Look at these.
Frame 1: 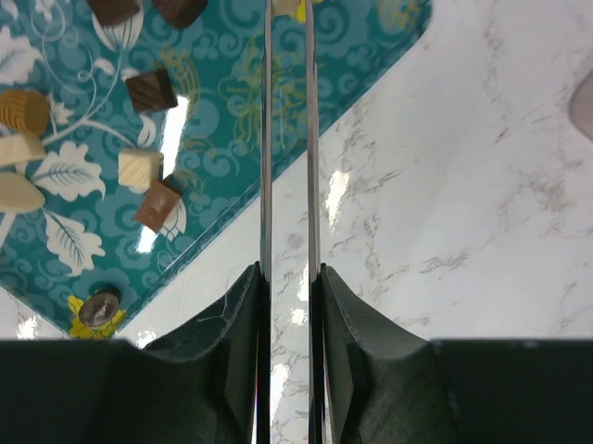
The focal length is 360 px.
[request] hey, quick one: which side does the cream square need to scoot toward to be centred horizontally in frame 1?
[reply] right
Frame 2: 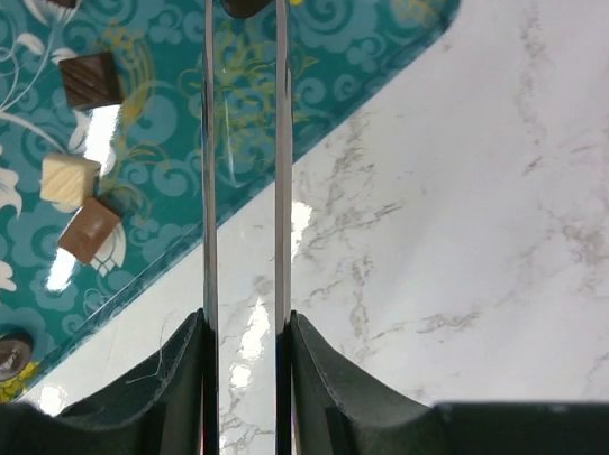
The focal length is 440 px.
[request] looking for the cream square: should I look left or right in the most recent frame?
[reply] left
